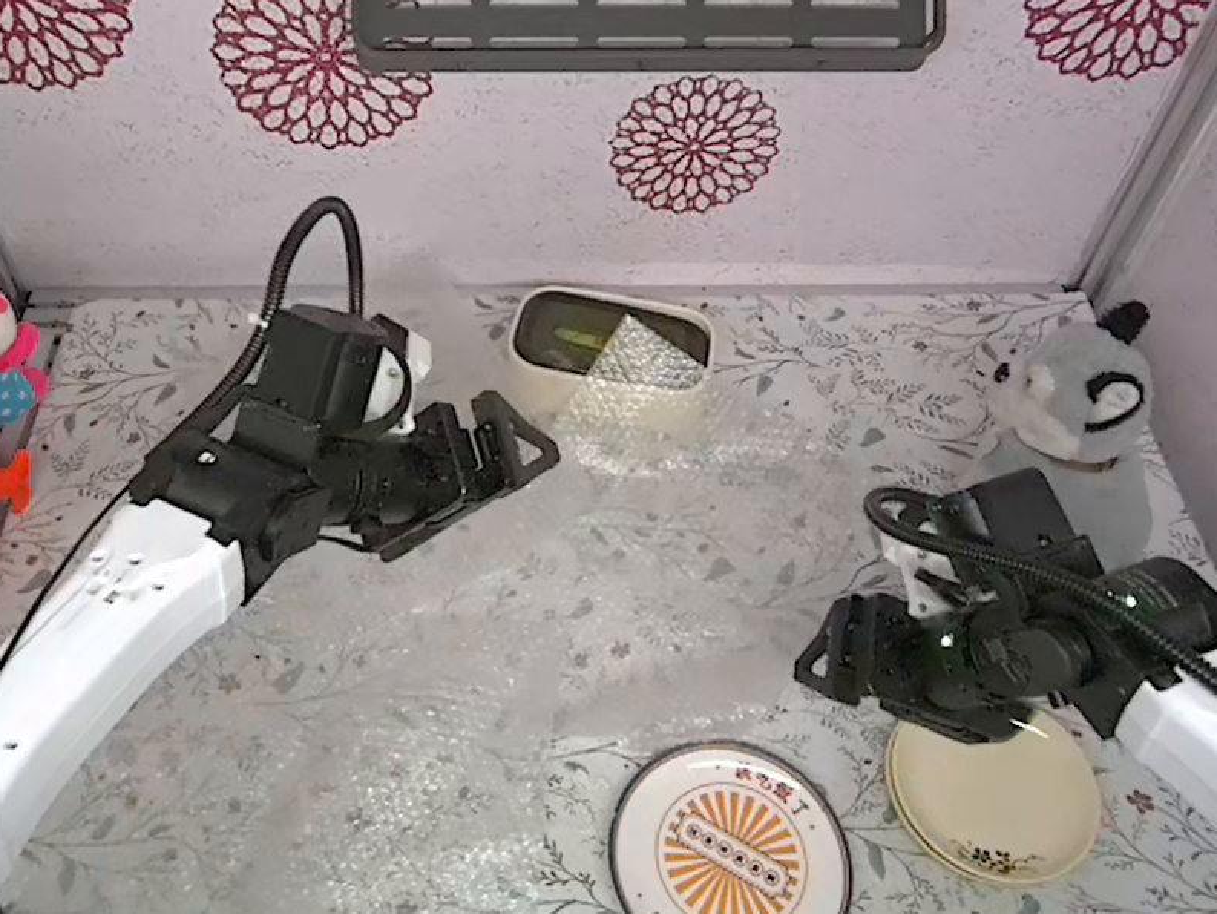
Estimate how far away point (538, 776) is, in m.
0.89
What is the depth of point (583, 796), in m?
0.89
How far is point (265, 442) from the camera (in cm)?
62.2
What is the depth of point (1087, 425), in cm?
89.1
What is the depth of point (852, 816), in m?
0.88
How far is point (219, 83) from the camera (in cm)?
108.2
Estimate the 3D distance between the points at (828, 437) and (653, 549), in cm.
22.3
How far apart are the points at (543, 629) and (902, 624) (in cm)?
34.4
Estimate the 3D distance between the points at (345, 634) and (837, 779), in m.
0.42
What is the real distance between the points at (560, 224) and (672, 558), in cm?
39.2
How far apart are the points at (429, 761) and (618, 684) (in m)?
0.17
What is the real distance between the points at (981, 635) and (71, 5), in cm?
89.9
